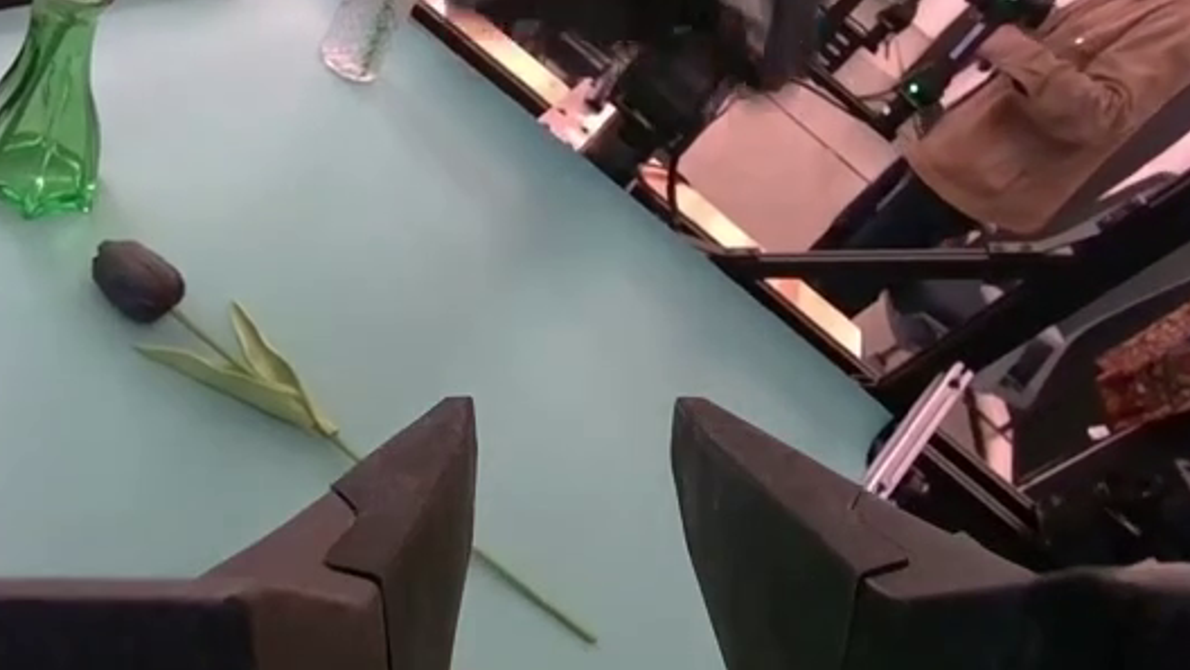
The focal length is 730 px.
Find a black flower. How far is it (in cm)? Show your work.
Pixel: (138, 280)
Endpoints: (97, 252), (171, 307)
Size in pixels = sqrt((171 - 97)^2 + (307 - 252)^2) = 92 px
Real size ≈ 4.5 cm
Depth = focal length * real size / size in pixels = 730 * 4.5 / 92 = 35.7 cm
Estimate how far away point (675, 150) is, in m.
0.672
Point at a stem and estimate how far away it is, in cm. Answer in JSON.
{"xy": [179, 314], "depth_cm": 39.5}
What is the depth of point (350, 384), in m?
0.425
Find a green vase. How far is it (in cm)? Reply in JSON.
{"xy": [39, 145], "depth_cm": 37.0}
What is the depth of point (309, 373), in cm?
41.6
